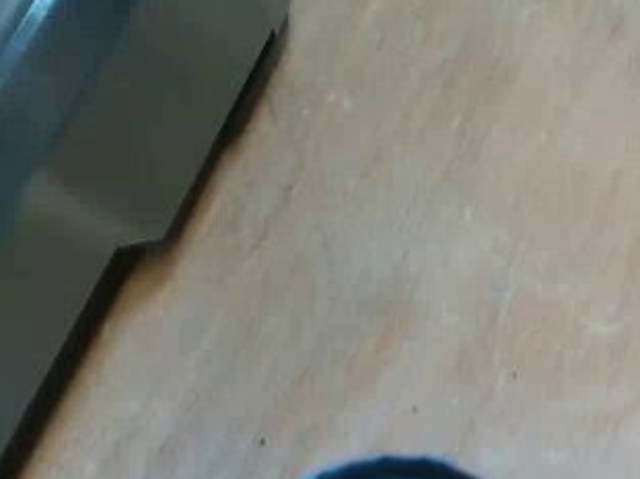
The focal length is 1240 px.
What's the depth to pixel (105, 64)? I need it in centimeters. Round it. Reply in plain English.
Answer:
From the lens, pixel (105, 64) is about 22 cm away.
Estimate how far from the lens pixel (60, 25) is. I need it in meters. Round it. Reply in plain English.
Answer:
Pixel (60, 25) has a depth from the camera of 0.21 m.
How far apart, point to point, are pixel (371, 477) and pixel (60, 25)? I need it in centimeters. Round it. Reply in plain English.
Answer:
Taking depth into account, pixel (371, 477) and pixel (60, 25) are 14 cm apart.
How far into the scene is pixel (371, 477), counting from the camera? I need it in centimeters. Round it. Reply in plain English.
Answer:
Measured from the camera, pixel (371, 477) is 9 cm away.
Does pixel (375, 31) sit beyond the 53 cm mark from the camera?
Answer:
Nope.
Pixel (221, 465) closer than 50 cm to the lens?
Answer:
Yep.
